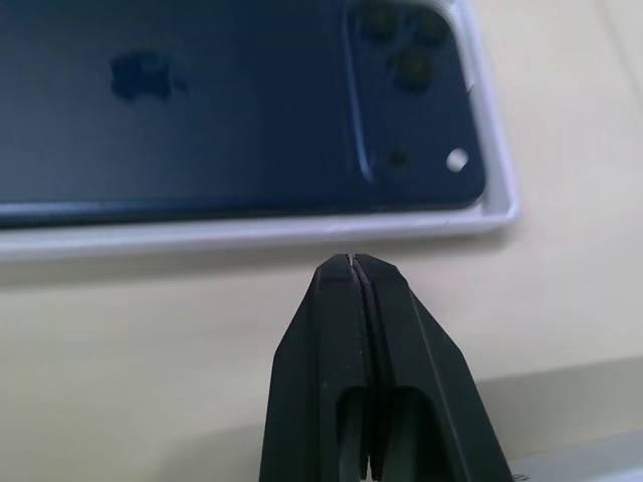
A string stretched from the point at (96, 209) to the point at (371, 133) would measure 81 mm.
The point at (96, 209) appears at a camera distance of 99 mm.
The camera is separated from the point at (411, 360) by 61 mm.
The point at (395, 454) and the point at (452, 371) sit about 16 mm from each other.
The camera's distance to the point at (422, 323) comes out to 69 mm.
